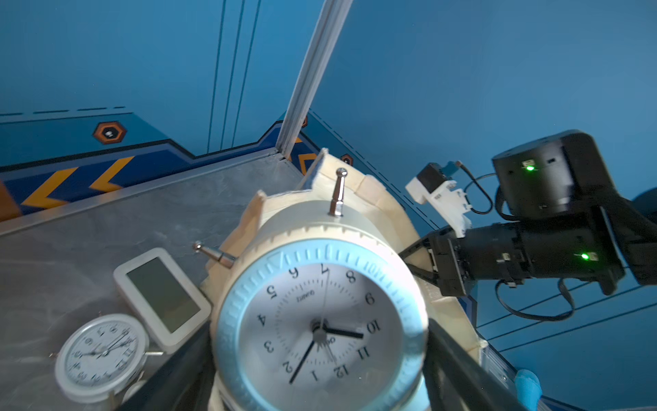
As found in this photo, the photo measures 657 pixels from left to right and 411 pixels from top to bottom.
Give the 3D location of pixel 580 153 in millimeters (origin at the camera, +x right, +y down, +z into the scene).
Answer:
(212, -37, 187)

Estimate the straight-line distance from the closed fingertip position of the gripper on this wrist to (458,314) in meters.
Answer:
0.26

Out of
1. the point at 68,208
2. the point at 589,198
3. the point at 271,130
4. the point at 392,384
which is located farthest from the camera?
the point at 271,130

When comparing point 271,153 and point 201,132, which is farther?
point 271,153

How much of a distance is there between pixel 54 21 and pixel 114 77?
81 millimetres

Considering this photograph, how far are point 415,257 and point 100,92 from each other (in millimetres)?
523

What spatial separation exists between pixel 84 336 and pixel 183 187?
0.985 feet

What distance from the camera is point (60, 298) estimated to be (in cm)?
32.1

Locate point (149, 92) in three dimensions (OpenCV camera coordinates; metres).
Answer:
(-0.301, -0.179, 0.401)

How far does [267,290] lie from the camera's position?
0.09m

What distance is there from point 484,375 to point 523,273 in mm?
231

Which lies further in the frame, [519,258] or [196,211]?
[196,211]

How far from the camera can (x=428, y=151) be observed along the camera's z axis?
557 mm

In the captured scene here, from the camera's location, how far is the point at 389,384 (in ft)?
0.30

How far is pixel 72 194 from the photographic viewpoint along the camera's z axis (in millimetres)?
418

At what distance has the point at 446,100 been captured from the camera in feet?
1.66

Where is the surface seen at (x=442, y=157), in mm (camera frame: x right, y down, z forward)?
(285, -99, 543)

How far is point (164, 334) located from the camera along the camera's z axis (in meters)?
0.31

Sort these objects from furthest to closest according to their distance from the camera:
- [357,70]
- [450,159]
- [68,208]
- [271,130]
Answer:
1. [271,130]
2. [357,70]
3. [450,159]
4. [68,208]

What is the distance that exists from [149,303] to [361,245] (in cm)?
37.4

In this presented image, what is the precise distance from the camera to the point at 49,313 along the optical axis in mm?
308

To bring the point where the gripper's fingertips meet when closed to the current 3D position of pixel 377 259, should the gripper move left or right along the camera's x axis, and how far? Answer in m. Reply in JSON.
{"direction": "right", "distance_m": 0.019}

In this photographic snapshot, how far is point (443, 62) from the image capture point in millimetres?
487

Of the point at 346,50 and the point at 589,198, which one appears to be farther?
the point at 346,50

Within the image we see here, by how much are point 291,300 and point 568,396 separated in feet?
2.75

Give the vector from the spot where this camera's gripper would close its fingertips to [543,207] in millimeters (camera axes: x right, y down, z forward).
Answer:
(201, -46, 113)

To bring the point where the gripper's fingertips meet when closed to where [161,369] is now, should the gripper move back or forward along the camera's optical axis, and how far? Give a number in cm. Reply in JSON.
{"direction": "back", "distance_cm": 2.7}
